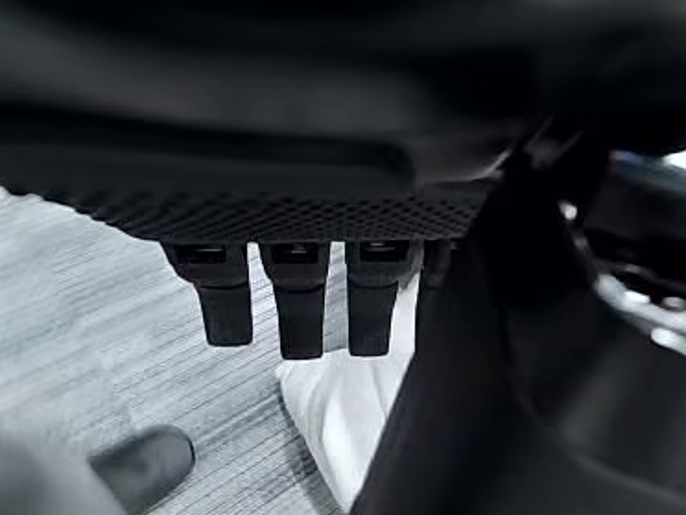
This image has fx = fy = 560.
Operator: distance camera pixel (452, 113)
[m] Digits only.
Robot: 0.063
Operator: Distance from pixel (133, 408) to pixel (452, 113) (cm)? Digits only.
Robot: 59.6
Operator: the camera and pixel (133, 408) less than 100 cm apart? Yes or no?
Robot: Yes
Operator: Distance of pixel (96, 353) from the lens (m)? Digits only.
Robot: 0.593
